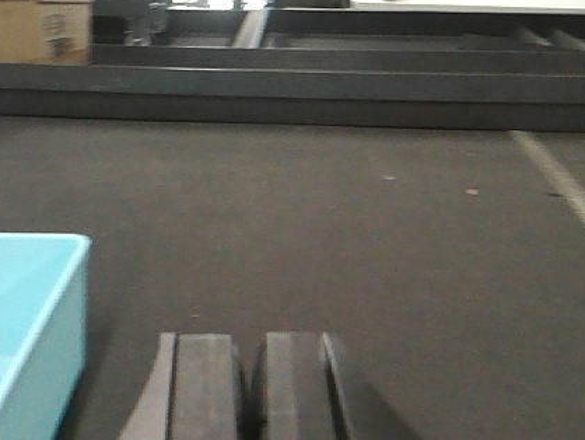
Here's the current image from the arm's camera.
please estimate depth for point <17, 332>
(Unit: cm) 50.3 centimetres
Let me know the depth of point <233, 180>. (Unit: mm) 803 millimetres
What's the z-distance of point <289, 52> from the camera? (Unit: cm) 118.3 centimetres
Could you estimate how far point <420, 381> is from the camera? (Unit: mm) 509 millimetres
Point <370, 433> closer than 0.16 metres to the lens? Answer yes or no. yes
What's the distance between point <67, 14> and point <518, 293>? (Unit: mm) 795 millimetres
